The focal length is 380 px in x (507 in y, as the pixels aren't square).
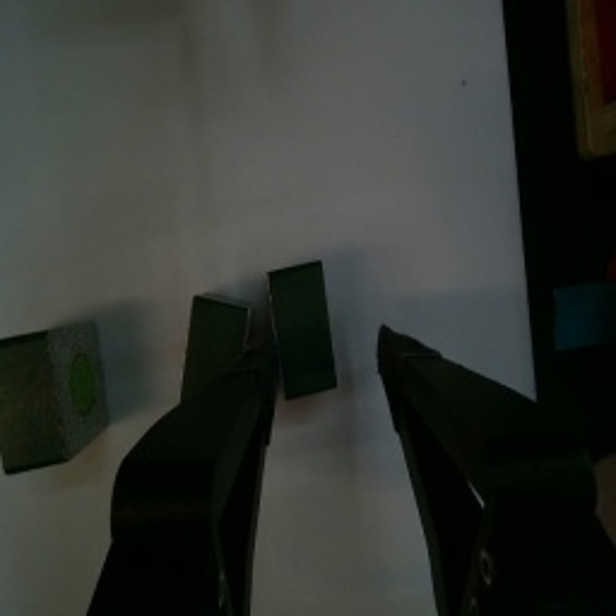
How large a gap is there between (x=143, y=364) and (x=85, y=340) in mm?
24

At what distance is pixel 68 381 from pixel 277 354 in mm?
79

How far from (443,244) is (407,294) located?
0.03 meters

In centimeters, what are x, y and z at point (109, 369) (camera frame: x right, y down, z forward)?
(-8.8, 2.0, 16.4)

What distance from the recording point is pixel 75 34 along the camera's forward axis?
157 millimetres

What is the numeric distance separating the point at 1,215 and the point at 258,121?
0.370 feet

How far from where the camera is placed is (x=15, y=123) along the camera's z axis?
15.6 centimetres

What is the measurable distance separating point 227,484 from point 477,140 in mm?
160

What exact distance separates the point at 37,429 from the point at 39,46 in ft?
0.39

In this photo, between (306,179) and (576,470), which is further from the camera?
(306,179)

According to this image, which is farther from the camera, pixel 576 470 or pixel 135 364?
pixel 135 364

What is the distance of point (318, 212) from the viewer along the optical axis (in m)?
0.17

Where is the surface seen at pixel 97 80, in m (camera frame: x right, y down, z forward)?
(-0.091, -0.073, 0.158)

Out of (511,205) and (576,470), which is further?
(511,205)

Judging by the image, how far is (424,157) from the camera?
0.17 m

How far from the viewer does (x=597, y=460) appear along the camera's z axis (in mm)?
186

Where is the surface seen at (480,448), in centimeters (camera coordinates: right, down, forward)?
(3.4, 2.1, 7.5)

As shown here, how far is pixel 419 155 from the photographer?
0.564 ft

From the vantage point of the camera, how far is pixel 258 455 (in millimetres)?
116

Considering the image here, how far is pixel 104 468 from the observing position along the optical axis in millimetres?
166

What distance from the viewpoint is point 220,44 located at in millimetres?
162
